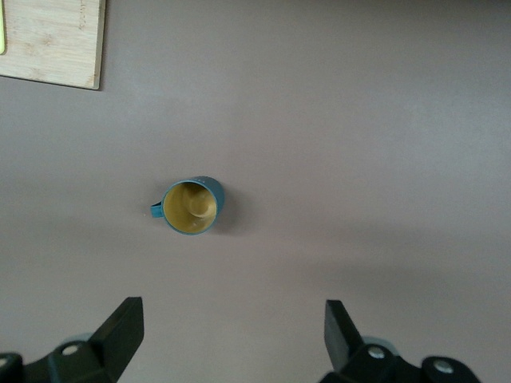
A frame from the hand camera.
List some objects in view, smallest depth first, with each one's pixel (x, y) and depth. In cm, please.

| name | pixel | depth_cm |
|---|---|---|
| wooden cutting board | [57, 41] | 50.7 |
| blue mug | [191, 206] | 54.9 |

